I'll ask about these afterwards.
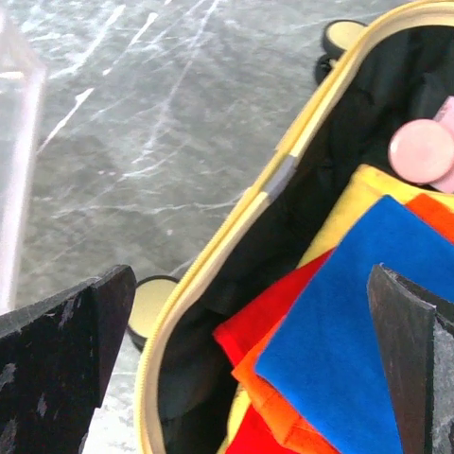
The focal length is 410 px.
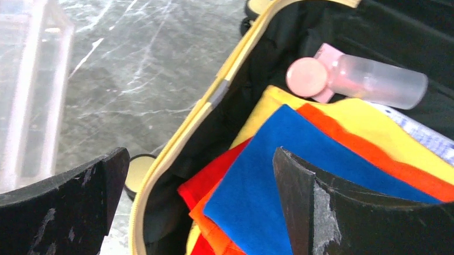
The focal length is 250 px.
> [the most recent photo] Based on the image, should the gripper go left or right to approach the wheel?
Left.
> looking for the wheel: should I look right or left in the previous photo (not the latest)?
Left.
